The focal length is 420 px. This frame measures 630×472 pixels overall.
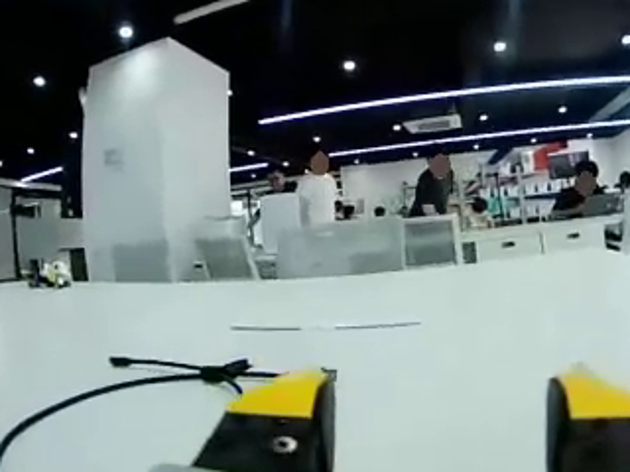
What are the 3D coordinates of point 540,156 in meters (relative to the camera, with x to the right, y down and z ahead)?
(3.011, -1.049, 4.912)

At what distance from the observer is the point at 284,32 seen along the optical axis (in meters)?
3.82

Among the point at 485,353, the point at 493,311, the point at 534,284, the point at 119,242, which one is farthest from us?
the point at 119,242

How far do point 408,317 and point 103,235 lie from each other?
10.977 ft

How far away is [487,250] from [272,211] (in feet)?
4.74

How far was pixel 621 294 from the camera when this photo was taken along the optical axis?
0.45 m

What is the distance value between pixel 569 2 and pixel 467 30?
3.694 feet

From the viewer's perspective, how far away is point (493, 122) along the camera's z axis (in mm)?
4984

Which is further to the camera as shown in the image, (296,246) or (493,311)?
(296,246)

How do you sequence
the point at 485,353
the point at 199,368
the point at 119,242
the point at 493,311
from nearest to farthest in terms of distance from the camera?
the point at 485,353
the point at 199,368
the point at 493,311
the point at 119,242

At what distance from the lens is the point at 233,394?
367 millimetres

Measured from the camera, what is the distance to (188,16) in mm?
3052

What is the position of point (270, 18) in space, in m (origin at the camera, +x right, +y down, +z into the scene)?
(-0.526, -2.002, 3.547)

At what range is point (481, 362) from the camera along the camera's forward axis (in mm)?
355

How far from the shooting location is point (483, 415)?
25.4cm

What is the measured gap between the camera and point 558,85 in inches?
171.62

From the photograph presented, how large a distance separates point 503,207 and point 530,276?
484.9 cm

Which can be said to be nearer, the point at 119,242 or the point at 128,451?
the point at 128,451

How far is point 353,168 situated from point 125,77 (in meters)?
3.30

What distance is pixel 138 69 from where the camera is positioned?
10.254 feet

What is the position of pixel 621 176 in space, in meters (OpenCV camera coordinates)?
(3.676, -0.658, 3.998)

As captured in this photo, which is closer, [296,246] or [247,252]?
[296,246]

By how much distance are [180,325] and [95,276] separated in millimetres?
3165
